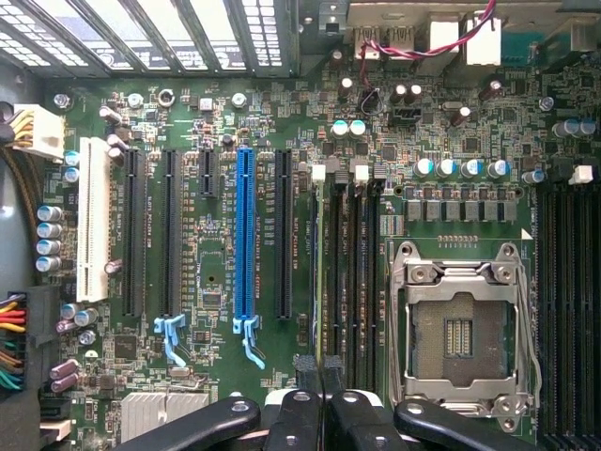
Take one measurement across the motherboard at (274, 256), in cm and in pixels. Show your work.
Actual span: about 29.1 cm
Opposite edges: (44, 261), (576, 251)
Span in pixels = sqrt((576 - 44)^2 + (261 - 251)^2) = 532 px
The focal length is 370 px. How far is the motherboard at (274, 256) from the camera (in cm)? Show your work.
Depth = focal length * actual span / span in pixels = 370 * 29.1 / 532 = 20.2 cm
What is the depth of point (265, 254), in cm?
20.5
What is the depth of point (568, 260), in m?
0.201
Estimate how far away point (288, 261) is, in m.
0.202
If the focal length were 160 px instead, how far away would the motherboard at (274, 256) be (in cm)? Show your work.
Depth = focal length * actual span / span in pixels = 160 * 29.1 / 532 = 8.8 cm
